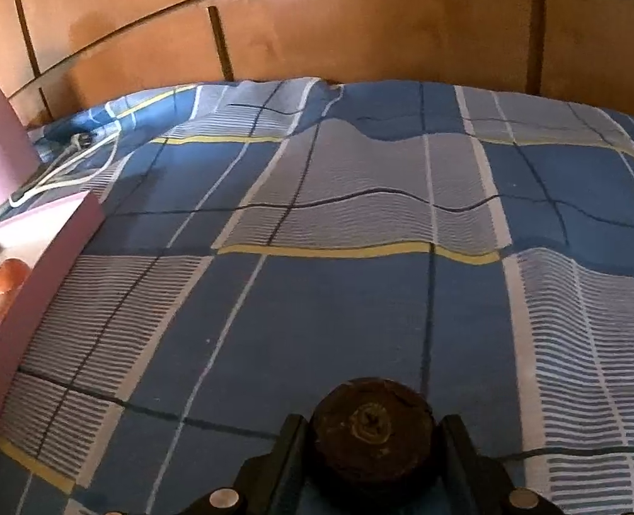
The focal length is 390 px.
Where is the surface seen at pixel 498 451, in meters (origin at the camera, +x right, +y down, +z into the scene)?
(0.058, 0.062, 0.105)

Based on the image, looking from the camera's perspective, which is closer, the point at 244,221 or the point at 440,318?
the point at 440,318

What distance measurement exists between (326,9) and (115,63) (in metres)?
0.323

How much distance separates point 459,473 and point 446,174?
8.20 inches

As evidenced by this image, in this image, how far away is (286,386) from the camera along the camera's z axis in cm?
14.7

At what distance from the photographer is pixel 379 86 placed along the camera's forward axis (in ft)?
1.338

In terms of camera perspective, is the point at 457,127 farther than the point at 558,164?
Yes

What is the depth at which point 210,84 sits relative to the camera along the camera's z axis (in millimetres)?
467

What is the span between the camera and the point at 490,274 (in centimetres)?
16.9

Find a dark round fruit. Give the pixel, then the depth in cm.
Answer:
(375,437), 9.9 cm

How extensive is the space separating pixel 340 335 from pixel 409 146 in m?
0.185

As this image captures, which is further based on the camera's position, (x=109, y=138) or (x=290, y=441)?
(x=109, y=138)

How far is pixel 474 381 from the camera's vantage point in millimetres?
130

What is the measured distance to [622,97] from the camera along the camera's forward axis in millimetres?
349

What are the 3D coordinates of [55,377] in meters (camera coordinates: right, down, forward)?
(-0.147, 0.057, 0.171)

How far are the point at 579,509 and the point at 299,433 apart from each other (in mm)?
92

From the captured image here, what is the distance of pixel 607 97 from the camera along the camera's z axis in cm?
35.8

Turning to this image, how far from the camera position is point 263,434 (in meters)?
0.131
